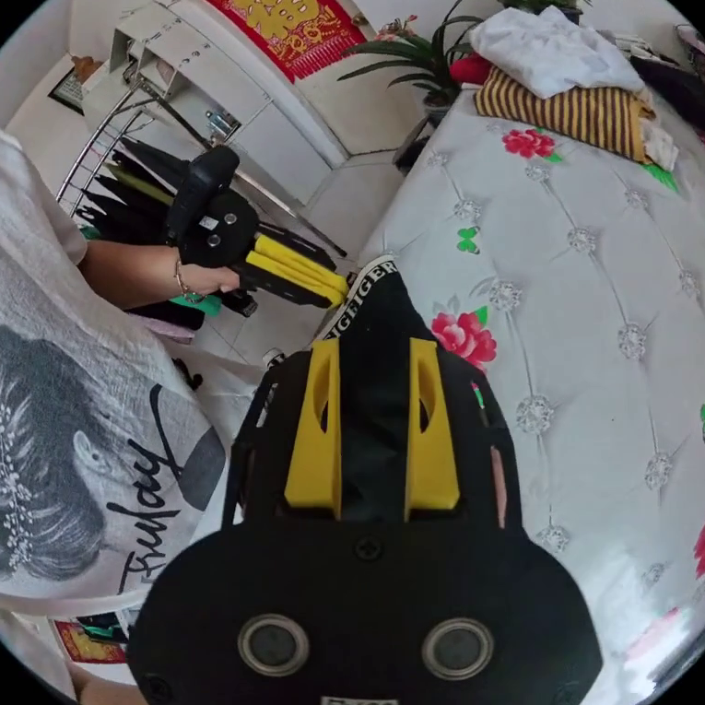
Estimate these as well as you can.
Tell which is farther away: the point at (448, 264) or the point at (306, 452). The point at (448, 264)
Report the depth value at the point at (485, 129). About 0.310 m
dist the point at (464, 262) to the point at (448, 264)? About 0.021 m
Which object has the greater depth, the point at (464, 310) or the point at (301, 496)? The point at (464, 310)
